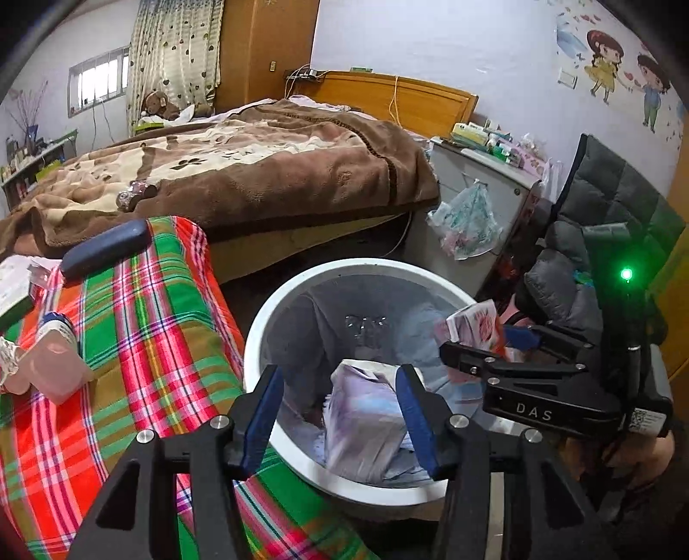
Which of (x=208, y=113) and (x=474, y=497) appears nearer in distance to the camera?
(x=474, y=497)

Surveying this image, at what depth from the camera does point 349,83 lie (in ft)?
4.109

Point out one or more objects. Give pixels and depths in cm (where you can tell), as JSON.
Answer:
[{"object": "white bin", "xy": [258, 340], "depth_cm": 19.8}, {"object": "strawberry carton", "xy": [473, 327], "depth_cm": 17.9}, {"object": "pink cup", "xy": [56, 370]}, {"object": "dark case", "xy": [103, 247]}]

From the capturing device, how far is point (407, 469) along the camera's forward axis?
0.620ft

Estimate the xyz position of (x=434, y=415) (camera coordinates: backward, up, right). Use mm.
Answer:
(-83, -40, 33)

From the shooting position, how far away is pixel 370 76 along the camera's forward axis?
113.5cm

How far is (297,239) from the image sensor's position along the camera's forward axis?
700mm

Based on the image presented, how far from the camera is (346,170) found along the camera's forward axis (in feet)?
2.325

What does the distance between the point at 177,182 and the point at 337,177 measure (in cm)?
43.6

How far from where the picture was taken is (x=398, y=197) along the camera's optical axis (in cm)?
82.8

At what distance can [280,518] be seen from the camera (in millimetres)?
114

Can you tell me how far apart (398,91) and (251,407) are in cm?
155.6

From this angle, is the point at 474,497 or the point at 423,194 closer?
the point at 474,497

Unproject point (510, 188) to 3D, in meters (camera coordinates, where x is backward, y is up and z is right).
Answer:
(-0.672, 0.367, 0.546)

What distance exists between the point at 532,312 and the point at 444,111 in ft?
3.441

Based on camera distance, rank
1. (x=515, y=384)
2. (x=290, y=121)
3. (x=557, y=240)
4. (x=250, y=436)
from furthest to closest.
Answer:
(x=290, y=121)
(x=557, y=240)
(x=515, y=384)
(x=250, y=436)

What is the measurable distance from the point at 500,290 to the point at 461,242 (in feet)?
0.976

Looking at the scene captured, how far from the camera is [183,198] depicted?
471 millimetres
